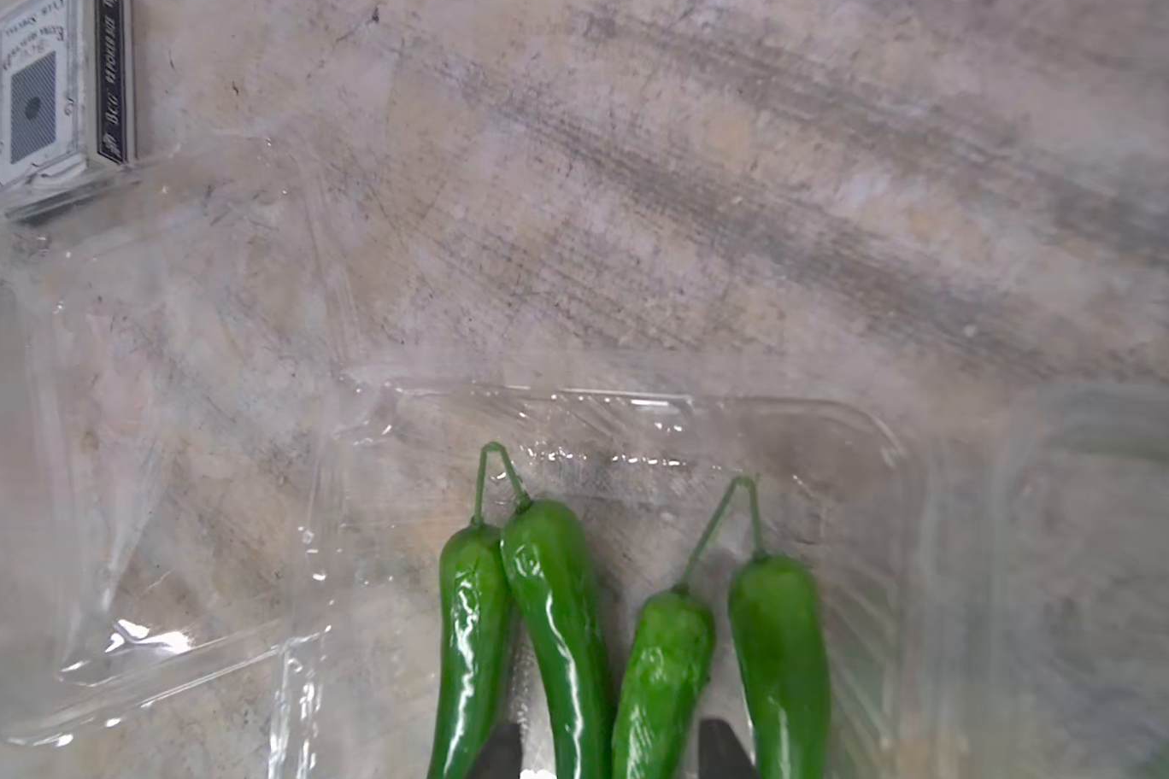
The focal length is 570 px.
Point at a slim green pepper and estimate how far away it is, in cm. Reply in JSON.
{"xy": [760, 599], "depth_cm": 12.8}
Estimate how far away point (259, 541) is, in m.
0.209
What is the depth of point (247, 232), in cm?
22.6
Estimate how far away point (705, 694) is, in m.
0.156
